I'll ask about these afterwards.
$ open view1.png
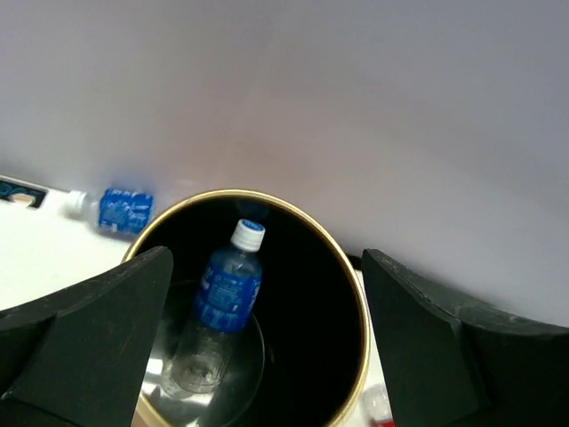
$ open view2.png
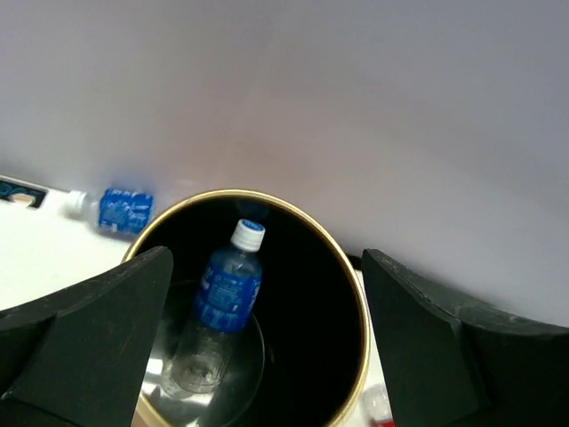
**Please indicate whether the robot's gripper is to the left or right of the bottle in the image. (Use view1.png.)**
right

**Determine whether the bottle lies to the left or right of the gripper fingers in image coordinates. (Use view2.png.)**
left

